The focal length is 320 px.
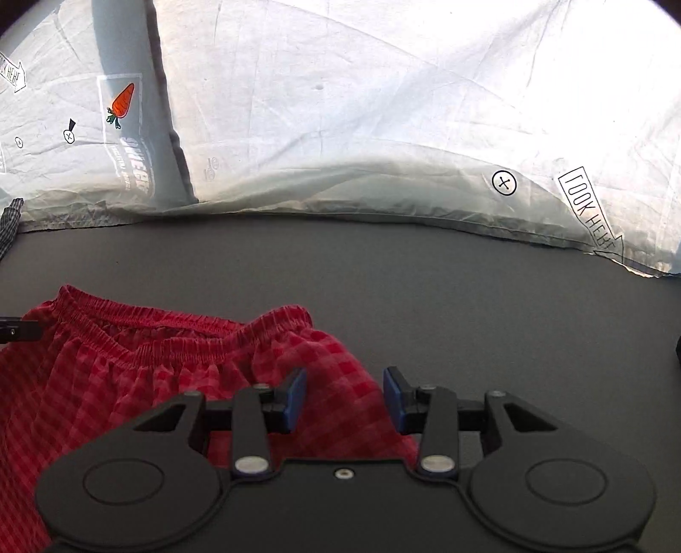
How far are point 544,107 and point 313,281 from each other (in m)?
0.283

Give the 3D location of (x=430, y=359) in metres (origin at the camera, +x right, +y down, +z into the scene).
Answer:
(0.059, 0.045, 0.217)

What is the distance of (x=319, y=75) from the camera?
9.06 inches

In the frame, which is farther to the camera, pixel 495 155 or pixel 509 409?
pixel 495 155

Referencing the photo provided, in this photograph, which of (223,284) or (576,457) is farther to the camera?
(223,284)

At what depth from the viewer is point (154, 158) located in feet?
1.017

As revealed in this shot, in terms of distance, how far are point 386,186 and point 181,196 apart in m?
0.250

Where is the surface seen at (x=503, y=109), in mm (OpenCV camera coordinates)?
(148, -178, 237)

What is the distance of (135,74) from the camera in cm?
22.2

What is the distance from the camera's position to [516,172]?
29.1 cm

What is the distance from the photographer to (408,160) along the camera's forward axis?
300 millimetres

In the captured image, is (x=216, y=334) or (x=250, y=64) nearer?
(x=216, y=334)

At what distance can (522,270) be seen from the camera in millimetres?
278

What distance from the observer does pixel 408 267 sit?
0.923ft

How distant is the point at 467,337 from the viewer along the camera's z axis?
22.9 centimetres

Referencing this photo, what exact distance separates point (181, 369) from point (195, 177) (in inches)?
9.80

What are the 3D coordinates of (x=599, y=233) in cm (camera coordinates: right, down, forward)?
(30.6, -7.6, 29.1)

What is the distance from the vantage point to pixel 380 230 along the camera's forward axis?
12.63 inches

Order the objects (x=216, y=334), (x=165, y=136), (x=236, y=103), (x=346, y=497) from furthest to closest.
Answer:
(x=165, y=136) → (x=236, y=103) → (x=216, y=334) → (x=346, y=497)

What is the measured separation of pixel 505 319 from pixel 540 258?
10.8cm

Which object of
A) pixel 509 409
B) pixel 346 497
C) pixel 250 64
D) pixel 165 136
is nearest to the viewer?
pixel 346 497

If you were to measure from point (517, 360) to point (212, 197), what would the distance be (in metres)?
0.360

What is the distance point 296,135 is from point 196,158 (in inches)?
4.82
